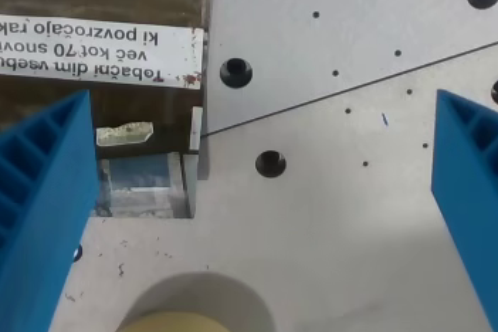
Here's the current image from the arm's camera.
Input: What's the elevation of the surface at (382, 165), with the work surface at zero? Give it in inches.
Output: 0.0
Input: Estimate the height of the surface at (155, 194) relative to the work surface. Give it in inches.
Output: 1.3
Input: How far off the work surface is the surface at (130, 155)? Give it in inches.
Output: 0.9
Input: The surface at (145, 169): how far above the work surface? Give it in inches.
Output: 1.2
